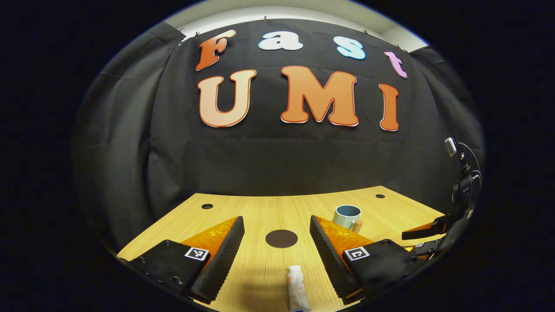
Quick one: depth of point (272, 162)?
26.2 inches

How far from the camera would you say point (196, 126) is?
24.8 inches

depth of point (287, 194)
27.8 inches

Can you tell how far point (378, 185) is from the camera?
27.4 inches

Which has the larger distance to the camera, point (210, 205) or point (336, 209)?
point (210, 205)

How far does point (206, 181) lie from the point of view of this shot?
27.2 inches

